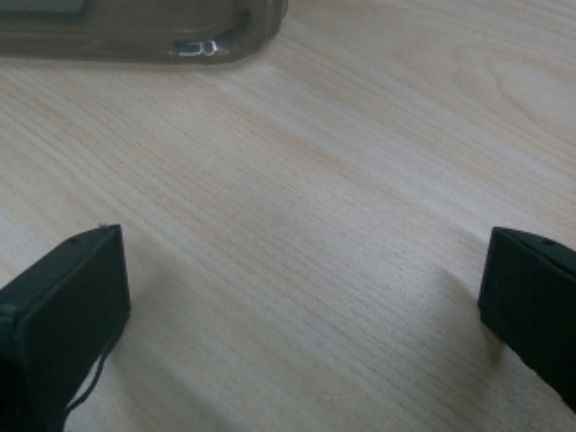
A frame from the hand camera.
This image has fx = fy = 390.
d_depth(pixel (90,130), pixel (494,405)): 3.1 cm
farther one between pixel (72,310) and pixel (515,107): pixel (515,107)
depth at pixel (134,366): 9.2 cm
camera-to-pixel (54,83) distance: 13.2 cm
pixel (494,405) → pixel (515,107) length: 9.7 cm
